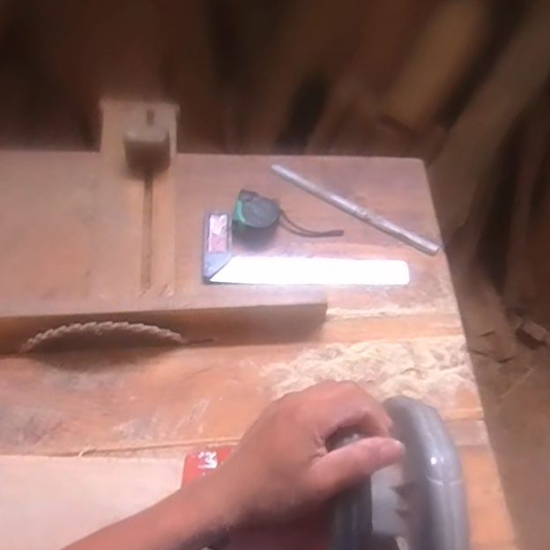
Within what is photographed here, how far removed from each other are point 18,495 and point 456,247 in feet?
4.263

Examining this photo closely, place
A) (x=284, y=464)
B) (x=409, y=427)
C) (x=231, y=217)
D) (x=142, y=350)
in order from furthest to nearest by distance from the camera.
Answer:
1. (x=231, y=217)
2. (x=142, y=350)
3. (x=409, y=427)
4. (x=284, y=464)

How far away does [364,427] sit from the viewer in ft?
1.300

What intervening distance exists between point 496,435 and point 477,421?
849 millimetres

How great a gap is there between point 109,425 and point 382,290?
422 mm

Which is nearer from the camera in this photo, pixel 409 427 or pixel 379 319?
pixel 409 427

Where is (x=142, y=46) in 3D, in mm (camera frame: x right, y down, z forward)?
(-395, -682, 1655)

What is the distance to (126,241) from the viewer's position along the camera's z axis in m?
0.819

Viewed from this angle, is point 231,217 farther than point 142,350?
Yes

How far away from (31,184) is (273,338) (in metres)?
0.473

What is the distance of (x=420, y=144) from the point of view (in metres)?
1.402

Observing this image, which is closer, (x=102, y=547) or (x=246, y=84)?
(x=102, y=547)

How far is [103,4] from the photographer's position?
1607 millimetres

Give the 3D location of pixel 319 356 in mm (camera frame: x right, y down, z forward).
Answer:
(61, 112, 761)

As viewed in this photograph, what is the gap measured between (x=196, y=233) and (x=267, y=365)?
231 mm

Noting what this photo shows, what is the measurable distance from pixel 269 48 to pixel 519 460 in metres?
1.311

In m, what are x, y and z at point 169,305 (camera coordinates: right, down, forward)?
(-0.137, 0.039, 0.721)

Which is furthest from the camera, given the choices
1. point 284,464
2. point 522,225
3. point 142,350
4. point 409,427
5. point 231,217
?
point 522,225

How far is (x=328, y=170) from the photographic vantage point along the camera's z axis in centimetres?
92.8

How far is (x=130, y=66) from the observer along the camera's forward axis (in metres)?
1.660

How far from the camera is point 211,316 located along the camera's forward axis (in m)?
0.740

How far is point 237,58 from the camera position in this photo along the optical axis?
1.593 meters

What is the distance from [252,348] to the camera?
30.35 inches
